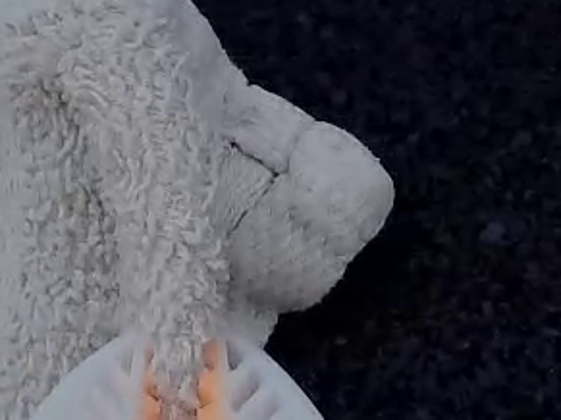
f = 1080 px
Question: In the actual world, the spot at (18, 357) is how far from the spot at (317, 359)? Reply in plain English.
Answer: Roughly 1.5 in in a straight line.

Question: What depth does the camera see the spot at (494, 351) at? Reply in plain English.
Answer: 4.6 in or so.

Question: So how far away from us is the spot at (317, 359) in this picture? Reply in plain English.
Answer: It's roughly 4.8 in from the lens.

Question: How far into the scene is the spot at (18, 357), counting from the camera? Reply in plain English.
Answer: Close to 5.0 in.

Question: What's the distance from my viewpoint to the spot at (546, 110)? Reply in plain English.
Answer: Close to 5.2 in.

Question: From where this photo was taken, how far away is the spot at (496, 176)? Reply in plain English.
Answer: I'd estimate 5.1 in.

Question: Estimate how far from the lens the spot at (550, 322) is. Reply in plain English.
Answer: I'd say 4.7 in.

